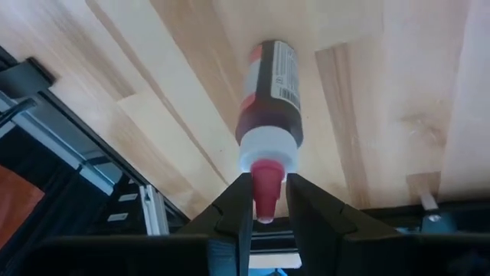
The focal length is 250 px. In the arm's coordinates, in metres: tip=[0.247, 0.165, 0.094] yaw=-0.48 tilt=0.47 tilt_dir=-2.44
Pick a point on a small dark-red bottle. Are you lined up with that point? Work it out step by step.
Small dark-red bottle: pixel (267, 91)
Going straight down, the gripper lands at: (269, 181)
Error right in the picture ~ -0.007 m
Error up in the picture ~ 0.018 m
Picture right, in the arm's axes = (cos(yaw), sin(yaw)) = (cos(-0.48), sin(-0.48)) = (0.887, -0.462)
Picture up, in the arm's axes = (-sin(yaw), cos(yaw)) = (0.462, 0.887)
Move = error right * picture right + error up * picture up = -0.007 * (0.887, -0.462) + 0.018 * (0.462, 0.887) = (0.002, 0.019) m
Goal = tip + move = (0.247, 0.165) + (0.002, 0.019) = (0.249, 0.184) m
Distance to move = sqrt(0.002**2 + 0.019**2) = 0.019 m
Lined up (within 0.02 m)? 0.019 < 0.02, so yes
